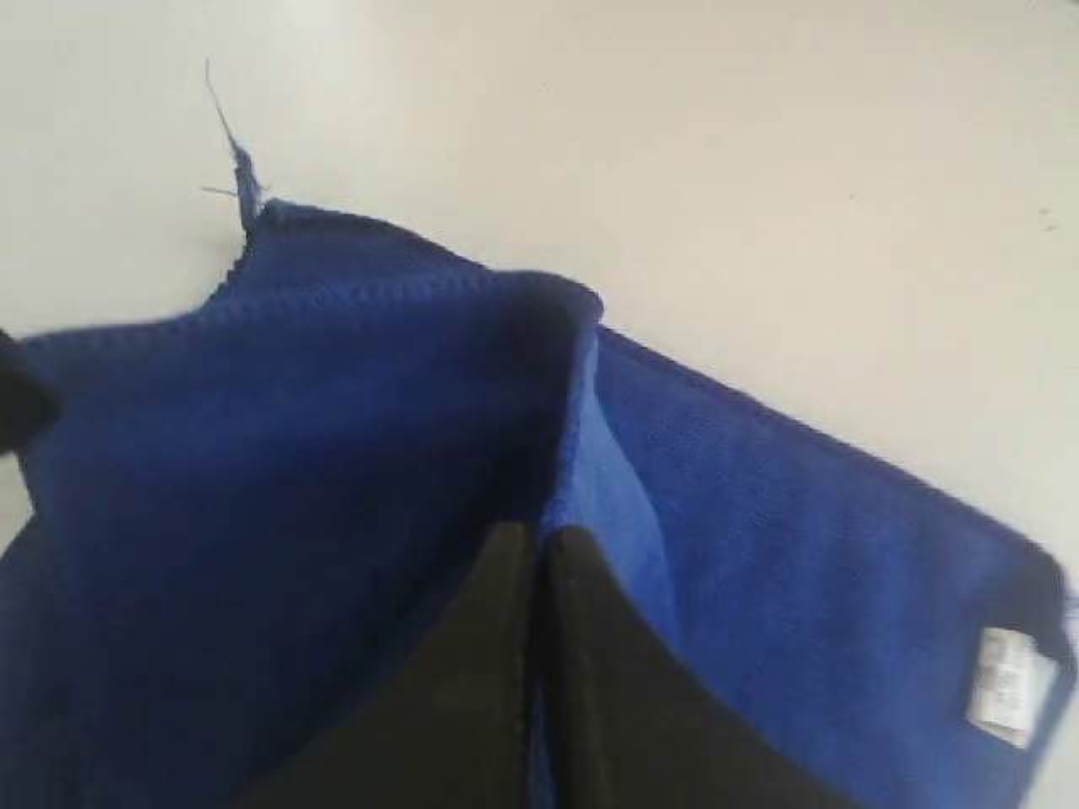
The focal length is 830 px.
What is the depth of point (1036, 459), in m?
0.252
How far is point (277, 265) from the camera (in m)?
0.289
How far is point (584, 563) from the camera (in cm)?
10.2
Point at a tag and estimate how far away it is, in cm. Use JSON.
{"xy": [1010, 681], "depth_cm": 22.9}
